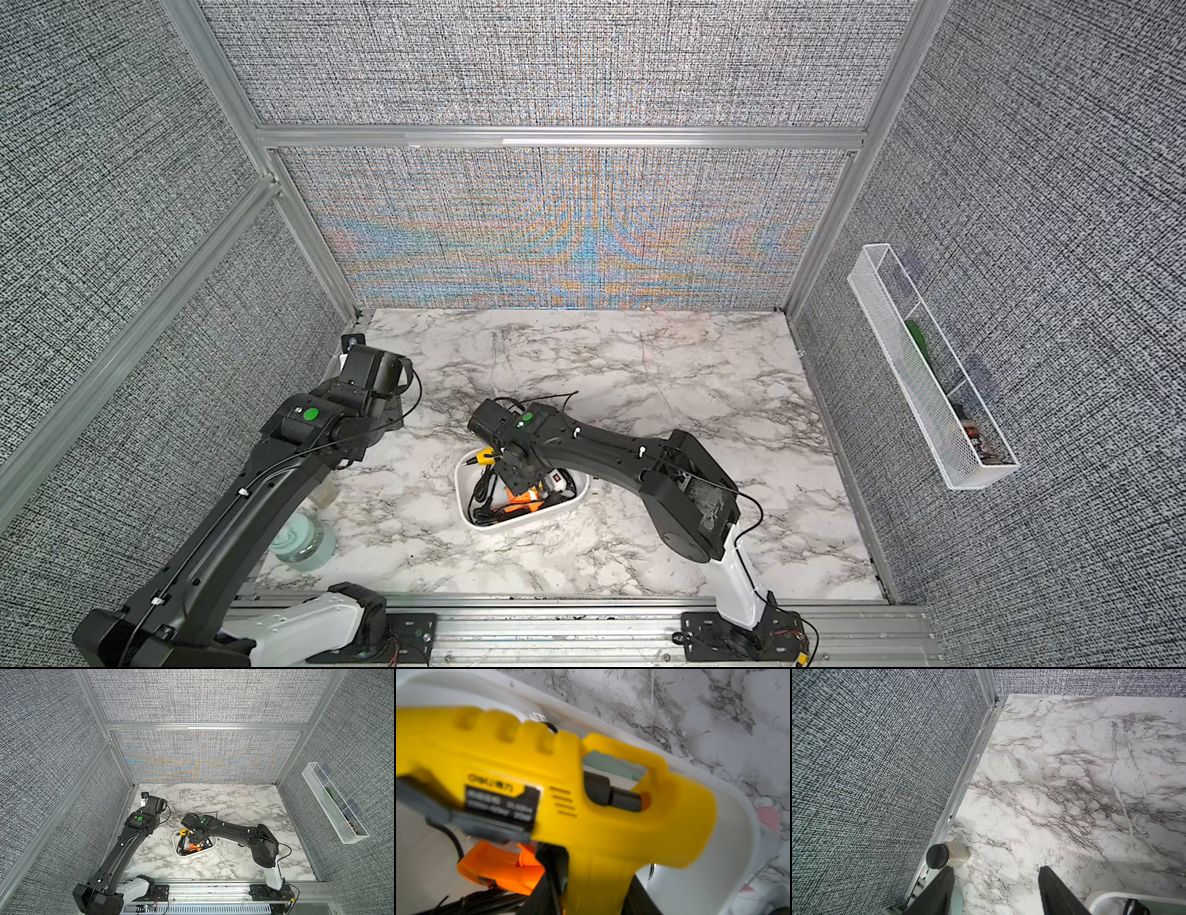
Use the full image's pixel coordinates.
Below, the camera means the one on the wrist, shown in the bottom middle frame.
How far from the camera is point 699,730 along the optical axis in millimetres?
142

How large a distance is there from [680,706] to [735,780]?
10.3 cm

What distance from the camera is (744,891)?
0.18 m

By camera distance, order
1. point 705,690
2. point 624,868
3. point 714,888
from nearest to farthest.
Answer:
point 624,868 < point 714,888 < point 705,690

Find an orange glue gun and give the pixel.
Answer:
(498,867)

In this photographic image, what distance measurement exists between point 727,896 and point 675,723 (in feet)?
0.46

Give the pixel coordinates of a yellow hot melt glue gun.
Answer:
[587, 788]

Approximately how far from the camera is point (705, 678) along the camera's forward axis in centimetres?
13.4

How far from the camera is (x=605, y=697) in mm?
131

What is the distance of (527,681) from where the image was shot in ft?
0.40

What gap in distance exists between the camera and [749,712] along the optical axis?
143 millimetres

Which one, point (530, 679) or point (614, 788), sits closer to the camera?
point (614, 788)

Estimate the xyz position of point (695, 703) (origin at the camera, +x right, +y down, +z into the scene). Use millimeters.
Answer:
(107, -79, 138)

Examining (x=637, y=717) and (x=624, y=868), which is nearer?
(x=624, y=868)

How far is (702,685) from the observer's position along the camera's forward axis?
0.14m

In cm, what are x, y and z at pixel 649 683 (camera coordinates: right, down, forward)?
(5.8, -9.3, 13.1)

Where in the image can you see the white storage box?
(733, 839)

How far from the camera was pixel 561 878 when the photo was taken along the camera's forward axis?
6.8 centimetres

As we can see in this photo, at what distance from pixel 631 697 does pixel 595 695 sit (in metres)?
0.03

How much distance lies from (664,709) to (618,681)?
5.2 cm
